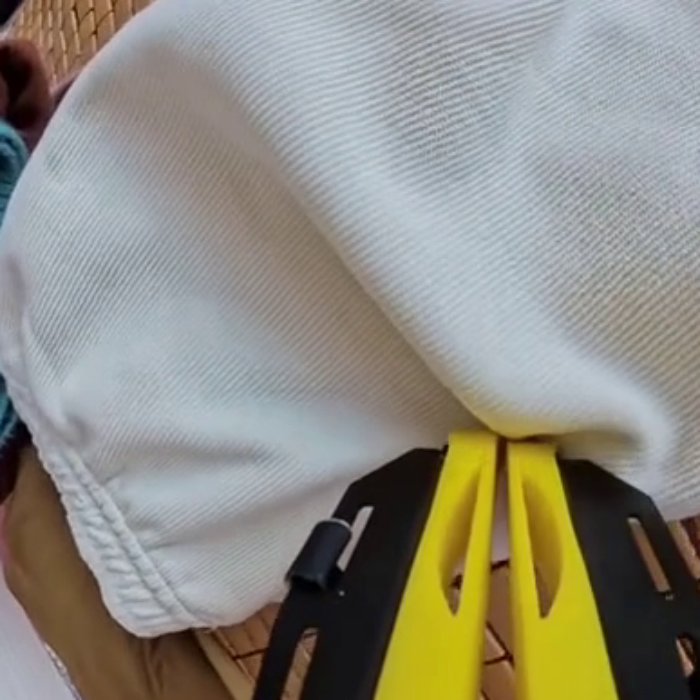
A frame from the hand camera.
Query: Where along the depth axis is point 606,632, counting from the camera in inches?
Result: 2.4
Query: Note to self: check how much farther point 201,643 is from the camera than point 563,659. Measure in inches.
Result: 9.4
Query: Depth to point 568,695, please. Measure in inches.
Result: 2.2
